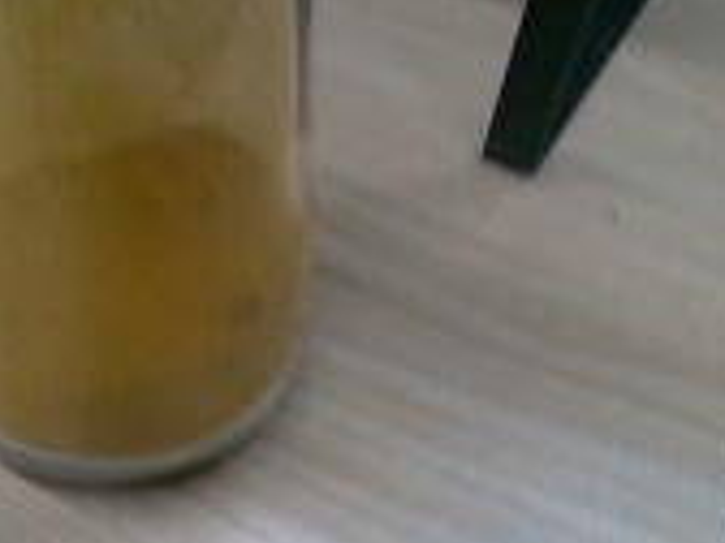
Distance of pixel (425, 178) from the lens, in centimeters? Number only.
25.7
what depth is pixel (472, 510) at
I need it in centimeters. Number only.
19.0
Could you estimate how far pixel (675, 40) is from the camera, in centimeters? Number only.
32.4
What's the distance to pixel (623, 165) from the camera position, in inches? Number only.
10.8
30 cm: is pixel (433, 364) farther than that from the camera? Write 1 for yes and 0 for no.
0
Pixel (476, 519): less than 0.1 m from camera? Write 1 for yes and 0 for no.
0
